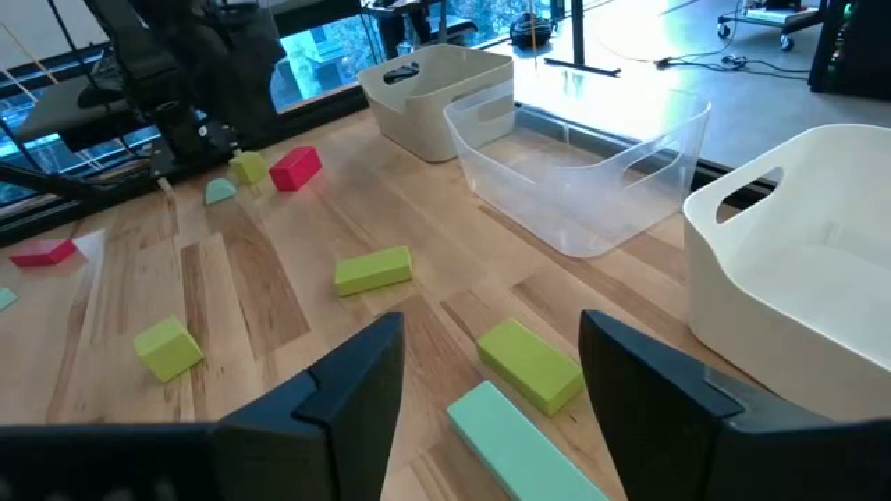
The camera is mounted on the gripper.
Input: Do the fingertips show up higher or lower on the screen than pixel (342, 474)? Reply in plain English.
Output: In the picture, the fingertips appear higher than pixel (342, 474).
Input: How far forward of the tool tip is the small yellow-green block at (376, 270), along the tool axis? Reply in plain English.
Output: 23.3 centimetres forward.
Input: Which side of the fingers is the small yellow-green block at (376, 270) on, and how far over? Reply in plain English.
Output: For the small yellow-green block at (376, 270): 7.2 centimetres left.
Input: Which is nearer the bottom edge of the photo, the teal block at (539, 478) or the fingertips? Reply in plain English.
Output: The teal block at (539, 478) is nearer the bottom of the photo than the fingertips.
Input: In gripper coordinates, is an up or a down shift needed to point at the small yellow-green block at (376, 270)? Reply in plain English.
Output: To aim directly at the small yellow-green block at (376, 270), the end effector must shift, in its own frame, down.
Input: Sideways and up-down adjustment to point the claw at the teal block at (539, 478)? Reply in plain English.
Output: Go 2.8 centimetres right and 11.3 centimetres down.
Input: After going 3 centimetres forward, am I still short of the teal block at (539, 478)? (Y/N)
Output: Y
